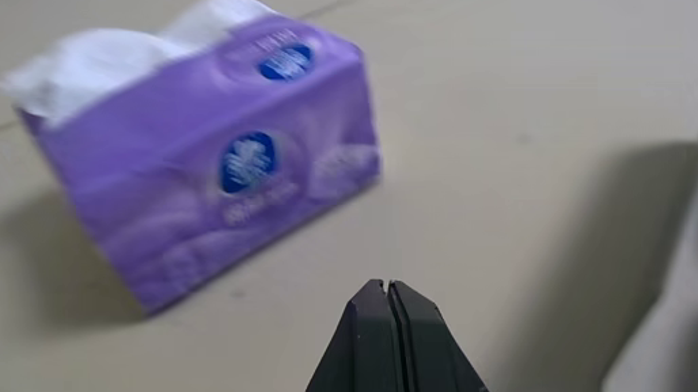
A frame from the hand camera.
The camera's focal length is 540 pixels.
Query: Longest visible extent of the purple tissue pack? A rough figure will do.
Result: 0.12 metres
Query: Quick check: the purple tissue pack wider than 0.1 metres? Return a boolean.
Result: False
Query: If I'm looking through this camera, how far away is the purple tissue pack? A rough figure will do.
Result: 0.18 metres
